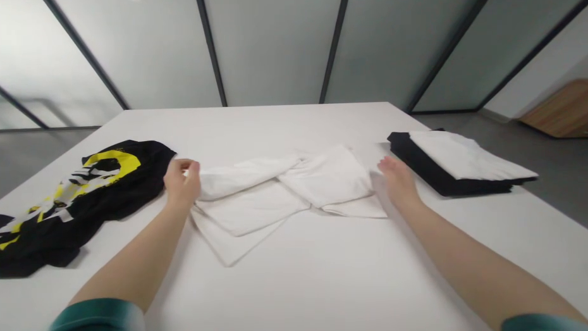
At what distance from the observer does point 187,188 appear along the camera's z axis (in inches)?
13.22

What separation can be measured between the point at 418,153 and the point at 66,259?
0.80m

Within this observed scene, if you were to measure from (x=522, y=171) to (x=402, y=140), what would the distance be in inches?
9.48

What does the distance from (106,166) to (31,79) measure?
237.1 cm

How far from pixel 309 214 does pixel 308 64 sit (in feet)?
6.07

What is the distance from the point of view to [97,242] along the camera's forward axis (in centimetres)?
32.8

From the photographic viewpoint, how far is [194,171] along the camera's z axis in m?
0.36

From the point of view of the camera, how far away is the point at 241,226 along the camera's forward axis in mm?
371

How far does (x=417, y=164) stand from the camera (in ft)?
1.84

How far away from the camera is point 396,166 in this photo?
1.515ft

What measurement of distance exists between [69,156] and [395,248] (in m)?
0.90

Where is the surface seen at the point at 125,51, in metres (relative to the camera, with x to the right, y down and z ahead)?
(-1.270, -1.146, 1.297)

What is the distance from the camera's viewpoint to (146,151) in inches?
21.33

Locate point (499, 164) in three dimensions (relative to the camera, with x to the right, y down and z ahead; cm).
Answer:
(44.9, -0.4, 50.6)

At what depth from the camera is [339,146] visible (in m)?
0.58

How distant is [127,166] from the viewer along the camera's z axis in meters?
0.49

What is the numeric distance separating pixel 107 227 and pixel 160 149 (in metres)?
0.31

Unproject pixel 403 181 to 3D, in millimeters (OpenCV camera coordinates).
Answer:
(214, 41, 428)
